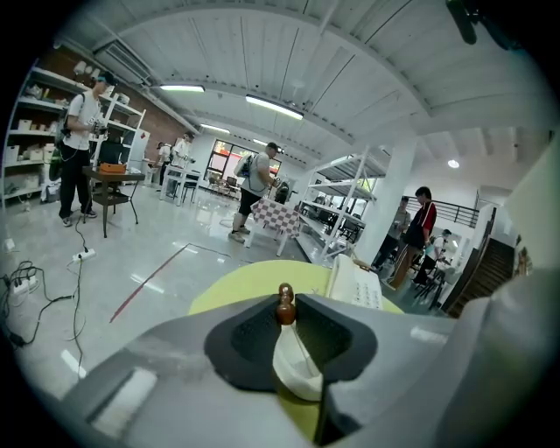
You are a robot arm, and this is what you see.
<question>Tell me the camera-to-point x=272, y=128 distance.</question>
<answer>3.34 m</answer>
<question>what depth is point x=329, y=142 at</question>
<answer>3.01 m</answer>
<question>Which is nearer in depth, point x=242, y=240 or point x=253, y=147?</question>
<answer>point x=242, y=240</answer>
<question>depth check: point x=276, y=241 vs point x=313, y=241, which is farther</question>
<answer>point x=313, y=241</answer>
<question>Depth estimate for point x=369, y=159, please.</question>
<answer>1.41 m</answer>
